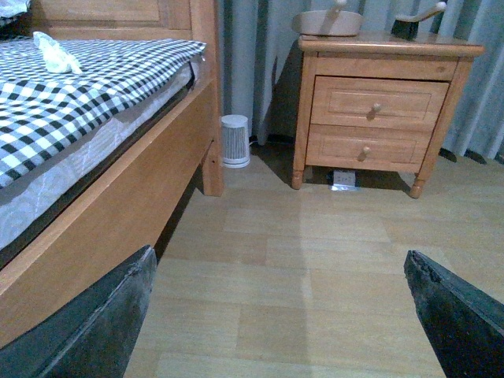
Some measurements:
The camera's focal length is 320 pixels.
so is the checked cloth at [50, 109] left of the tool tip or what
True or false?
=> true
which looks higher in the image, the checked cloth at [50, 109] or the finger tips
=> the checked cloth at [50, 109]
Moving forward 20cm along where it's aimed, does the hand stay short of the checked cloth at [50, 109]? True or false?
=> true
